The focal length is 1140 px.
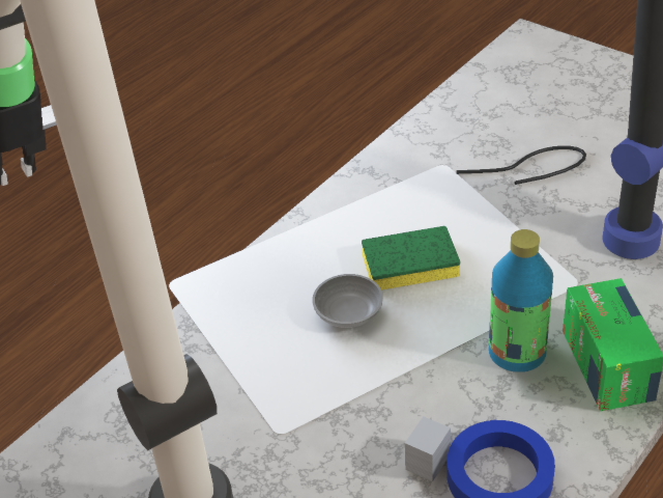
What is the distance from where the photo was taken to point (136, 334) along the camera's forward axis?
958mm

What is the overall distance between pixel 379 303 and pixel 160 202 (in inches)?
57.13

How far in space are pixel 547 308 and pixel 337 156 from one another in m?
1.609

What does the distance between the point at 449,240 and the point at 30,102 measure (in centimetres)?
53.7

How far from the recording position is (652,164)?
1.289 m

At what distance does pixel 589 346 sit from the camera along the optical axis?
1.216 metres

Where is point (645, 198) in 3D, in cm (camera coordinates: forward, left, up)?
(134.2, -37.2, 5.9)

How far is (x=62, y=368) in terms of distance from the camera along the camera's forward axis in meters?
2.319

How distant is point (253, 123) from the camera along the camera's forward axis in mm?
2907

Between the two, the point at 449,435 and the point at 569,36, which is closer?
the point at 449,435

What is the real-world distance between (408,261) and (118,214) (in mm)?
557

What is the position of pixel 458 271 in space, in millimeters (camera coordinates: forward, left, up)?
(1378, -153, -27)

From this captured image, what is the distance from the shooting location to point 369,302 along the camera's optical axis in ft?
4.447

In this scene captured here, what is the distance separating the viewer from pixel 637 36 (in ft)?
3.996

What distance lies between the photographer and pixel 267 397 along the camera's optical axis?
1.263 metres

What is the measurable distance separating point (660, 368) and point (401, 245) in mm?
356

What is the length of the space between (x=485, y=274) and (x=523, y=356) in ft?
0.534

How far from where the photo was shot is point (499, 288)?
3.940ft

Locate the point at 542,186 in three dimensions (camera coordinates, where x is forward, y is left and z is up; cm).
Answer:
(150.6, -27.9, 8.3)
